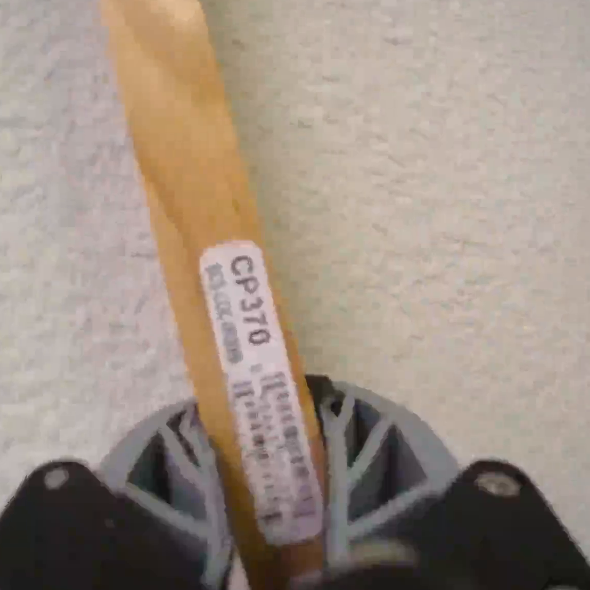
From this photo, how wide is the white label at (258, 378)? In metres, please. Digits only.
0.011
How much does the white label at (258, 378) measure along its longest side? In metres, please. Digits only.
0.053
